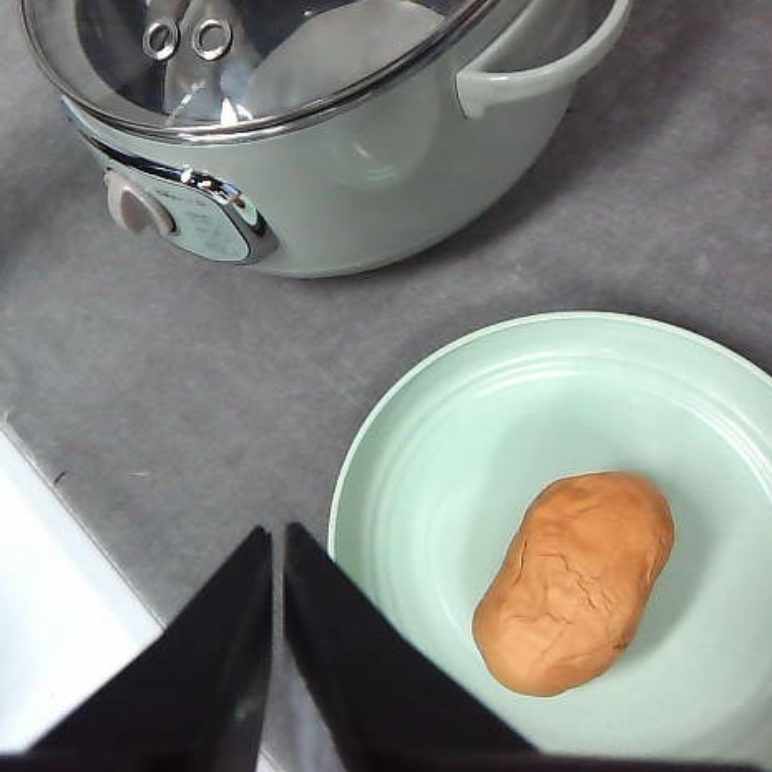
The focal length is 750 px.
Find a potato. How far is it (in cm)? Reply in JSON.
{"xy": [557, 615], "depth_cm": 26.4}
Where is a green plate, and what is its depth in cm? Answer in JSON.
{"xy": [538, 399], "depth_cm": 33.8}
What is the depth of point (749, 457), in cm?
30.0
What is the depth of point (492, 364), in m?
0.342
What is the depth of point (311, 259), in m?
0.352
